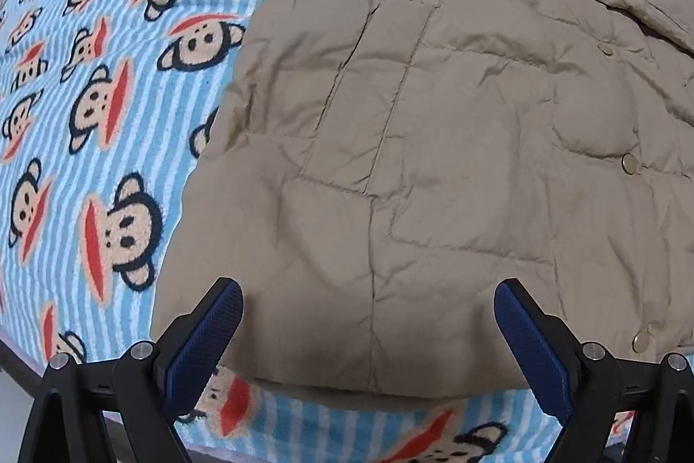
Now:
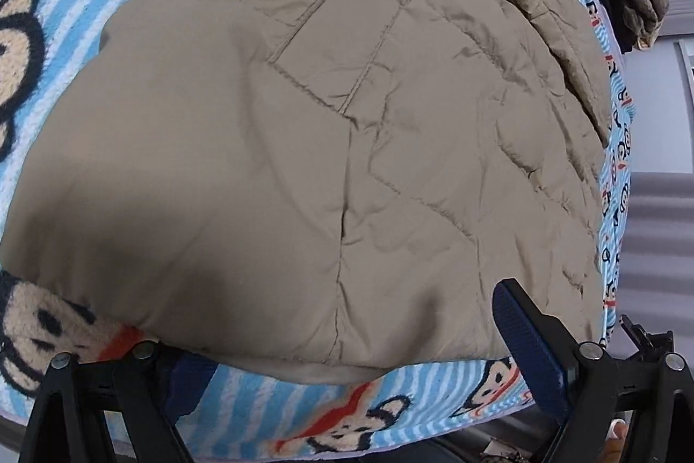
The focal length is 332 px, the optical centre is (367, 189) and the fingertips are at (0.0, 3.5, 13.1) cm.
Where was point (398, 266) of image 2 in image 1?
[432, 311]
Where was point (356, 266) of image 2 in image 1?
[386, 317]
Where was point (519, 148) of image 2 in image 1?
[591, 139]
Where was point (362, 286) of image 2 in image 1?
[396, 332]
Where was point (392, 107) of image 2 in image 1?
[408, 171]
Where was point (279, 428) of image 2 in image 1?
[372, 450]
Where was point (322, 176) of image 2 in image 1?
[348, 253]
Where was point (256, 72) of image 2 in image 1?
[289, 189]
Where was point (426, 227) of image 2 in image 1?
[459, 270]
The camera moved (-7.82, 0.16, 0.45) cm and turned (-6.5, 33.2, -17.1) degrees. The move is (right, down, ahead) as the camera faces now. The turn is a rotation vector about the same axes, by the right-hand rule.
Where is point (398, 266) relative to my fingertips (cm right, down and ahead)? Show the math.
Match in image 1: (432, 311)
Lens distortion: small
Without the rotation = (432, 311) rotated by (6.5, -33.2, 17.1) degrees = (199, 262)
Shift in x = 199 - 398 = -199 px
Pixels from centre = 199 - 367 = -168 px
Depth = (focal length * move right - pixels from centre * move ahead) / shift = (332 * (-7.82) - (-168) * 0.45) / (-199) = (-2596.24 - (-75.6)) / (-199) = -2520.64 / (-199) = 12.7 cm
Right of the camera = (x - centre x) * depth / focal length = (398 - 367) * 12.7 / 332 = 1.2 cm
Down from the camera = (y - centre y) * depth / focal length = (266 - 189) * 12.7 / 332 = 2.9 cm
From the fingertips = (right, down, depth) - fingertips = (1.2, 2.9, 12.7) - (0.0, 3.5, 13.1) = (1.2, -0.6, -0.4) cm
Is that point where the fingertips would close? yes
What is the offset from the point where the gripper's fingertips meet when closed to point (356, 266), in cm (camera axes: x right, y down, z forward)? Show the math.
Match in image 1: (386, 317)
Lens distortion: small
Without the rotation = (386, 317) rotated by (6.5, -33.2, 17.1) degrees = (140, 262)
Shift in x = 140 - 356 = -216 px
Pixels from centre = 140 - 367 = -227 px
Depth = (focal length * move right - pixels from centre * move ahead) / shift = (332 * (-7.82) - (-227) * 0.45) / (-216) = (-2596.24 - (-102.15)) / (-216) = -2494.09 / (-216) = 11.5 cm
Right of the camera = (x - centre x) * depth / focal length = (356 - 367) * 11.5 / 332 = -0.4 cm
Down from the camera = (y - centre y) * depth / focal length = (266 - 189) * 11.5 / 332 = 2.7 cm
From the fingertips = (right, down, depth) - fingertips = (-0.4, 2.7, 11.5) - (0.0, 3.5, 13.1) = (-0.4, -0.8, -1.6) cm
Is that point where the fingertips would close? maybe
